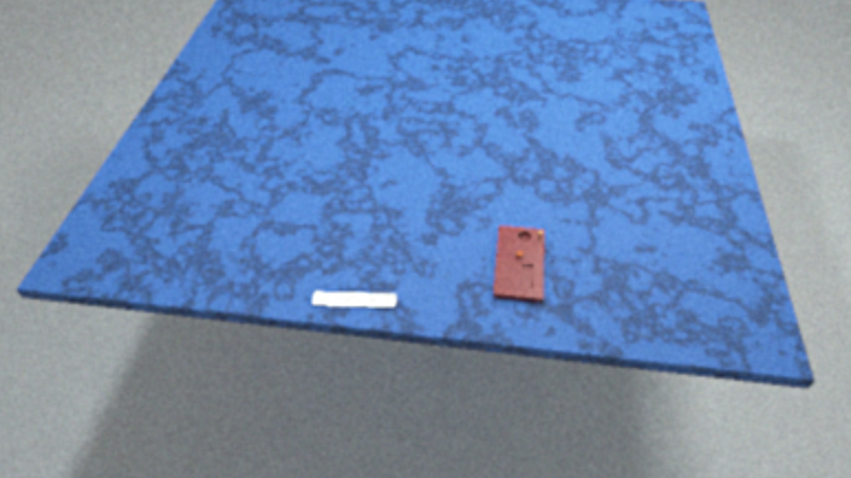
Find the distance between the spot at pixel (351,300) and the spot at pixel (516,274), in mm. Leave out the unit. 297
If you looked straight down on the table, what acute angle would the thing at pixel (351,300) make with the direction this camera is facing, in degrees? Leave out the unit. 86
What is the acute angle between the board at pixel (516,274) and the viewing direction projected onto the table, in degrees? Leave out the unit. 9
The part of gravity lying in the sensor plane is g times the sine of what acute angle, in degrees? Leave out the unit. 39
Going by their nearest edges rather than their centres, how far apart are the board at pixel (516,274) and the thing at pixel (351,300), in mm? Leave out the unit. 171
